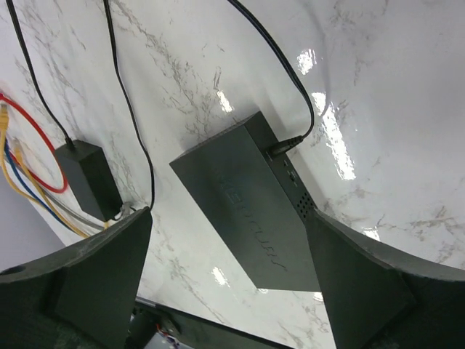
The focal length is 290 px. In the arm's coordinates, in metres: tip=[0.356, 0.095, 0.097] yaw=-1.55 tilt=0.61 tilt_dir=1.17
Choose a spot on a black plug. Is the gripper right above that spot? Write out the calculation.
Black plug: pixel (285, 144)
Where the gripper would land: (282, 154)
Gap right in the picture ≈ 0.001 m
Gap up in the picture ≈ 0.008 m
Picture right, in the arm's axes = (cos(yaw), sin(yaw)) = (cos(-1.55), sin(-1.55)) = (0.021, -1.000)
Picture up, in the arm's axes = (-sin(yaw), cos(yaw)) = (1.000, 0.021)
Move = gap right × picture right + gap up × picture up = 0.001 × (0.021, -1.000) + 0.008 × (1.000, 0.021) = (0.008, -0.001) m
Goal = tip + move = (0.356, 0.095) + (0.008, -0.001) = (0.364, 0.094) m
Distance to move = √(0.008² + (-0.001)²) = 0.008 m
Lined up (within 0.02 m)? 0.008 < 0.02, so yes
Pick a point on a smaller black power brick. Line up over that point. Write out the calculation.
Smaller black power brick: pixel (89, 178)
Where the gripper would land: (282, 154)
Gap right in the picture ≈ -0.246 m
Gap up in the picture ≈ -0.110 m
Picture right, in the arm's axes = (cos(yaw), sin(yaw)) = (cos(-1.55), sin(-1.55)) = (0.021, -1.000)
Picture up, in the arm's axes = (-sin(yaw), cos(yaw)) = (1.000, 0.021)
Move = gap right × picture right + gap up × picture up = -0.246 × (0.021, -1.000) + (-0.110) × (1.000, 0.021) = (-0.115, 0.244) m
Goal = tip + move = (0.356, 0.095) + (-0.115, 0.244) = (0.241, 0.339) m
Distance to move = √((-0.115)² + 0.244²) = 0.270 m
Lined up before moving (within 0.02 m)? 0.270 ≥ 0.02, so no
